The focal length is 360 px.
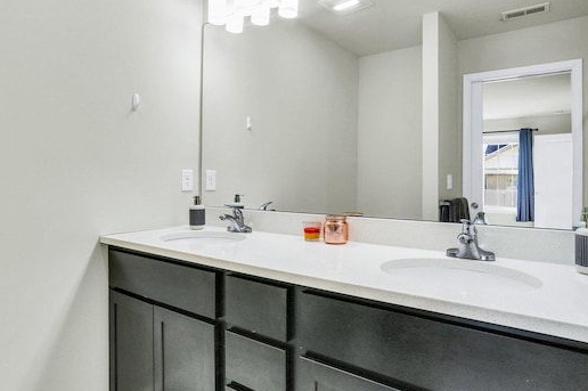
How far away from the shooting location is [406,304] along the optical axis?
32.7 inches

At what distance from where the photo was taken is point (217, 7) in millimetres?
2033

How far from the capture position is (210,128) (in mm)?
2172

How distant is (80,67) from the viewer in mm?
1632

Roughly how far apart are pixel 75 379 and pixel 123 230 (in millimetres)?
677

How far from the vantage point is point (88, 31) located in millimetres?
1651

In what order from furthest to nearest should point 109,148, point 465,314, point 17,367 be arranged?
point 109,148
point 17,367
point 465,314

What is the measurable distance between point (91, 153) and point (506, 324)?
174 centimetres

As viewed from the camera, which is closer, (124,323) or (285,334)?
(285,334)

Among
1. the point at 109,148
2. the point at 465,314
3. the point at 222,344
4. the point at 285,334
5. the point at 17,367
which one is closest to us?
the point at 465,314

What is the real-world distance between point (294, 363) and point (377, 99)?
1092mm

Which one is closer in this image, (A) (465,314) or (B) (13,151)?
(A) (465,314)

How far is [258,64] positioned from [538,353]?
5.97 feet

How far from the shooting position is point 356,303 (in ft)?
3.06

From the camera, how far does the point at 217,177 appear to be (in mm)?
2164

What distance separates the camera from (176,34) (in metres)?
2.04

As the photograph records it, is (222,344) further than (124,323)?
No

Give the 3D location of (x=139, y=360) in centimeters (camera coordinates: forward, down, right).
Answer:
(159, 71, -66)

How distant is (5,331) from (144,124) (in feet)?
3.48

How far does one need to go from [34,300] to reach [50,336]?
18 centimetres

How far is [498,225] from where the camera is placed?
127 cm

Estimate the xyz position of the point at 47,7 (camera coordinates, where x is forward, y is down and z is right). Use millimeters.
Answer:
(1520, -796, -1041)

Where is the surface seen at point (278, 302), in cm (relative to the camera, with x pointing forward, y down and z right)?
(108, 32, -4)
